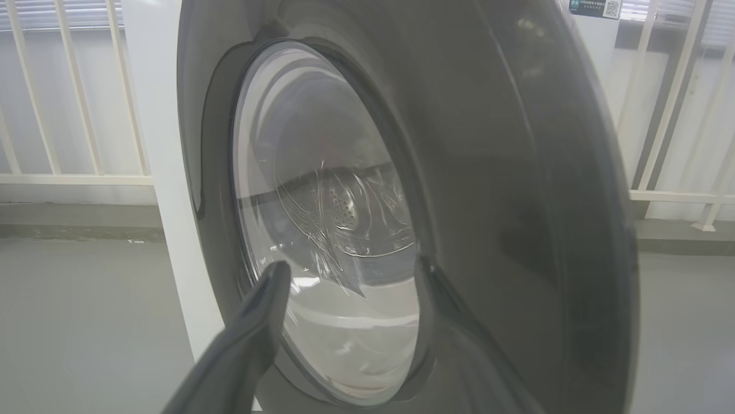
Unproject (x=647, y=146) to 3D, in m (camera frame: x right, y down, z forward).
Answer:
(1.181, -0.255, 1.385)

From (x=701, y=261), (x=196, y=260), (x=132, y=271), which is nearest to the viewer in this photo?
(x=196, y=260)

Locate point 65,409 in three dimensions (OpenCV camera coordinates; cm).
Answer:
(-60.2, 40.1, 58.4)

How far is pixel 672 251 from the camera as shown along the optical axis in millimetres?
1341

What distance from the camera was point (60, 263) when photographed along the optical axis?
112.5 cm

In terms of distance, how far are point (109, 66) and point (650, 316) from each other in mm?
2038

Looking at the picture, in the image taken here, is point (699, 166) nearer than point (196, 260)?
No

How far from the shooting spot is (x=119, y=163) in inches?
53.19

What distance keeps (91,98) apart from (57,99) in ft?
0.441

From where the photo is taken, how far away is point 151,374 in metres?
0.686

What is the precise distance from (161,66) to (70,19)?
1217mm

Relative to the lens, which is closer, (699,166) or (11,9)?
(11,9)

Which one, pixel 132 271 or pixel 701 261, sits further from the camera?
pixel 701 261

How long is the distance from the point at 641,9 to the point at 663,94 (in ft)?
1.131

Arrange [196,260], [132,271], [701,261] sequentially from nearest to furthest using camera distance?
1. [196,260]
2. [132,271]
3. [701,261]

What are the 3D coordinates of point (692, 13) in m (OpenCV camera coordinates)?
(1.201, -0.722, 1.204)

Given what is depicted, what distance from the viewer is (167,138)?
423mm

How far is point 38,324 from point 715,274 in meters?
2.270

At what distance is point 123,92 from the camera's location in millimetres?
1254

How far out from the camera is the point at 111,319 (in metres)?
0.852

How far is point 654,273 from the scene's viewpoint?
1.199 metres

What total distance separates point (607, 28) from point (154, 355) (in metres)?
1.035

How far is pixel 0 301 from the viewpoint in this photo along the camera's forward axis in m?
0.892
